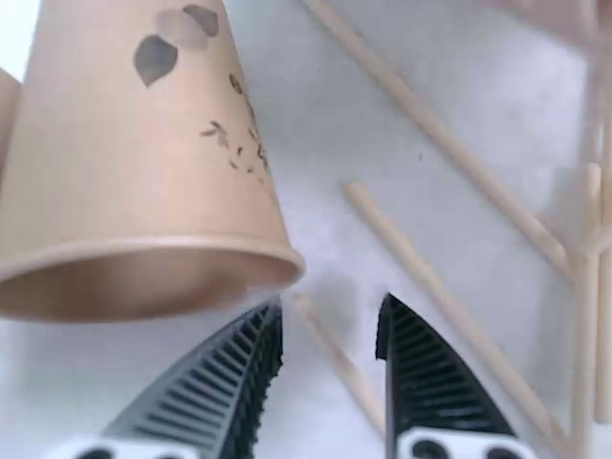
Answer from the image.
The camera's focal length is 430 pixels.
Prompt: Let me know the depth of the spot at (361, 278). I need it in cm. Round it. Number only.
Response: 14

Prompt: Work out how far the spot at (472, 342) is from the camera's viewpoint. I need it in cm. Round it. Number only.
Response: 14

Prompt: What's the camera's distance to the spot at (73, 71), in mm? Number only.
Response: 90

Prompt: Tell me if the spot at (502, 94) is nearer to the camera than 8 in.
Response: yes

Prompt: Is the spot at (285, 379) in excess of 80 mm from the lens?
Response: yes

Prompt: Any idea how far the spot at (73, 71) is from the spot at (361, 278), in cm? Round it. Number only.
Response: 10

